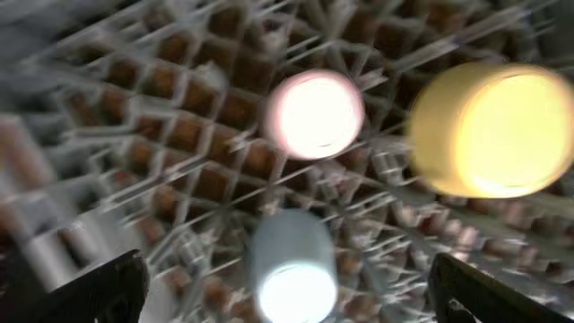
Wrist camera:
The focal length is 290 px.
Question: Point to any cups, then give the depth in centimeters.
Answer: [316, 114], 19.0 cm

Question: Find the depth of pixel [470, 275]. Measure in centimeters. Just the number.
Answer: 7.6

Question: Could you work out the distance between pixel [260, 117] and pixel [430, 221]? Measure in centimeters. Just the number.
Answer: 21.1

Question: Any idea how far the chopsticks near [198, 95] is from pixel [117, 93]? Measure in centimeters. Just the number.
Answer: chopsticks not found

